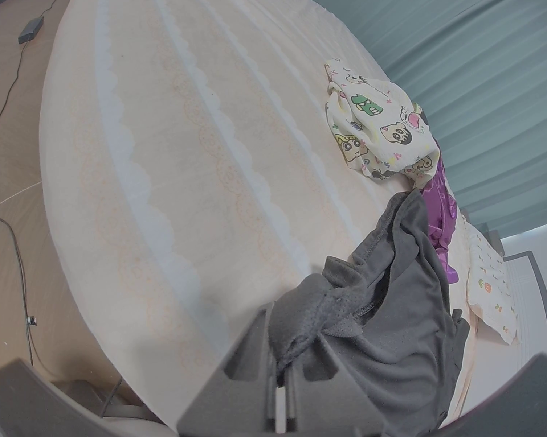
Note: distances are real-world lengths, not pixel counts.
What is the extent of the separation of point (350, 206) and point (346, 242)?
0.042 m

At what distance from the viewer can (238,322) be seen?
0.341 ft

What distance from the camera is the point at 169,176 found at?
4.06 inches

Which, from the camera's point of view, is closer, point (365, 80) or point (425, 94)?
point (365, 80)

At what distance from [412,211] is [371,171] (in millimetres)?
86

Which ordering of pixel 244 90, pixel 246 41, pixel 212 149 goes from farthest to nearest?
pixel 246 41
pixel 244 90
pixel 212 149

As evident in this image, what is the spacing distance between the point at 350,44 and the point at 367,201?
2.796 feet

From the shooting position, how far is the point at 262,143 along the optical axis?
0.502ft

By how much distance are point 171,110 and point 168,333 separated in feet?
0.467

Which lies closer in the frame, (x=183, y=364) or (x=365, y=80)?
(x=183, y=364)

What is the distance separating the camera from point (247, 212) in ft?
0.419

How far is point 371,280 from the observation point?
0.165 metres

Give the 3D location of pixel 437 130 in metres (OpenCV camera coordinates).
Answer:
(1.261, -0.668, 1.060)

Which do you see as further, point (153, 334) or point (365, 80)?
point (365, 80)

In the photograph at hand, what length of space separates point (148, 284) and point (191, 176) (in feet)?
0.221

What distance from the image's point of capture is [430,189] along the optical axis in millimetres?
275

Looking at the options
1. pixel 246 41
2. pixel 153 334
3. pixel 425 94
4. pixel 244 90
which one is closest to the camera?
pixel 153 334

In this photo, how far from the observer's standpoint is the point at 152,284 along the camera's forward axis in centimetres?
8.6

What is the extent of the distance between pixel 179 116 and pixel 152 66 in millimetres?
62

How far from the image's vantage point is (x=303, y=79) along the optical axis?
0.759 ft

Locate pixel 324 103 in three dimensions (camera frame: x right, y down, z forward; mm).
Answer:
(74, -167, 240)

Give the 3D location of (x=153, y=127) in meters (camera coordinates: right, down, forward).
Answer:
(-0.079, -0.059, 0.103)

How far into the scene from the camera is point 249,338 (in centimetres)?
6.7
